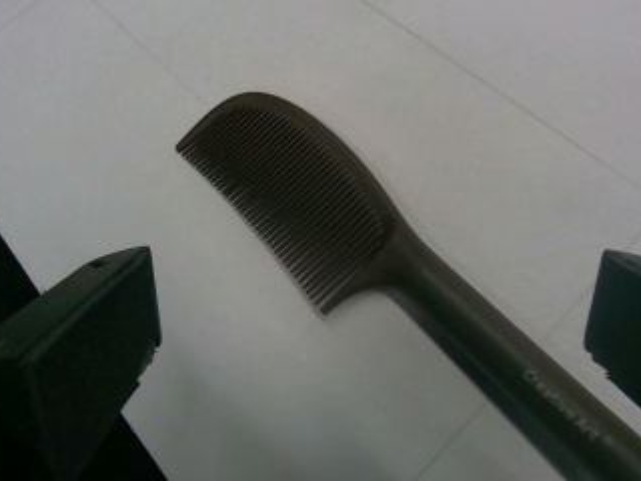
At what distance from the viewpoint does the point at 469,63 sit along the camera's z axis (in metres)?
0.193

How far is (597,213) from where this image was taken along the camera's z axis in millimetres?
164

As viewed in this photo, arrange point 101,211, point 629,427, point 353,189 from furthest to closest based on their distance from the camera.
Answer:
point 101,211
point 353,189
point 629,427

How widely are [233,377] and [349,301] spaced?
0.052 meters

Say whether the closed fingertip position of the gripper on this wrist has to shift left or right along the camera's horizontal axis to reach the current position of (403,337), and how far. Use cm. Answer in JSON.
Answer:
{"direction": "right", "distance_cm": 1.9}

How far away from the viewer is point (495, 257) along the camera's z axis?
0.539 ft

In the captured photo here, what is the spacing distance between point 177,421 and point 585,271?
0.530 feet

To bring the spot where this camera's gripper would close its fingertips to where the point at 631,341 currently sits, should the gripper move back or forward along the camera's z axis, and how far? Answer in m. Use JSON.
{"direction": "back", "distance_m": 0.031}

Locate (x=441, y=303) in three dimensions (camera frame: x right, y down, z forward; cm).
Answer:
(4.2, 2.2, 15.0)

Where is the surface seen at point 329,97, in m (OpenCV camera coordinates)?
(0.004, -0.065, 0.198)

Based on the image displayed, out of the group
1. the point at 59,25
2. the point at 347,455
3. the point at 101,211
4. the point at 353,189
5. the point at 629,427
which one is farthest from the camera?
the point at 59,25

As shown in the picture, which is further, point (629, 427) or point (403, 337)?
point (403, 337)

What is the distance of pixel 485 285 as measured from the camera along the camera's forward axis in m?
0.162

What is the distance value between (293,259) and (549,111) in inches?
4.87

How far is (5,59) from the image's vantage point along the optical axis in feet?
0.772

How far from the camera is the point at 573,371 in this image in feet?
0.485

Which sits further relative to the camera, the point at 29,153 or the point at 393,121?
the point at 29,153

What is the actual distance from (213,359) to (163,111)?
0.394ft

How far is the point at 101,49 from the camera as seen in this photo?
22.8cm

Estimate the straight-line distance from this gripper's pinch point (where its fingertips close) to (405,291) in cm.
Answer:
5.0

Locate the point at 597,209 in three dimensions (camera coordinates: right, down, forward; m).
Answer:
(0.107, -0.012, 0.164)

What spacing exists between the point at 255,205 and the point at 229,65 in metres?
0.079

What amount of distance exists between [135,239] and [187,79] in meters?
0.083

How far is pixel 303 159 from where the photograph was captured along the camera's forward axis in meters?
0.181

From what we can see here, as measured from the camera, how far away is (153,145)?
0.669ft

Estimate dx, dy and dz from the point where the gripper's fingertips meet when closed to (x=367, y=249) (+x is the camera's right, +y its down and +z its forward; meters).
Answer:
(0.006, -0.003, 0.051)

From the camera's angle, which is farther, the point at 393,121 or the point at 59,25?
the point at 59,25
